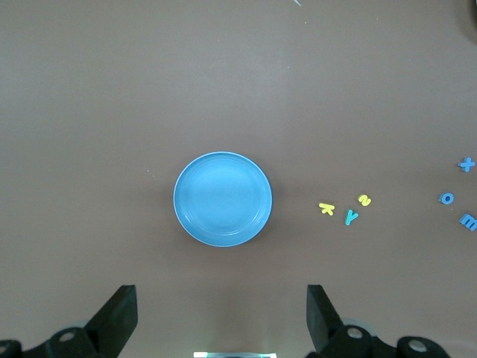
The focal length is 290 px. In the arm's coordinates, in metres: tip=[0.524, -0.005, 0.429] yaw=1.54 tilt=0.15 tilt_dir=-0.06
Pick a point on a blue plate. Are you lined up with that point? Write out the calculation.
Blue plate: at (222, 190)
Where the gripper would land: (236, 163)
Offset right in the image ~ -0.030 m
Offset up in the image ~ -0.056 m
Image right, in the arm's axes = (cos(yaw), sin(yaw)) = (cos(1.54), sin(1.54)) = (0.031, 1.000)
Image up, in the arm's axes = (-sin(yaw), cos(yaw)) = (-1.000, 0.031)
Move = offset right * image right + offset up * image up = -0.030 * (0.031, 1.000) + (-0.056) * (-1.000, 0.031) = (0.055, -0.032) m
Target = tip + move = (0.524, -0.005) + (0.055, -0.032) = (0.579, -0.037) m
Distance to move = sqrt(0.055**2 + (-0.032)**2) = 0.064 m
Lined up (within 0.02 m)? 0.064 >= 0.02, so no
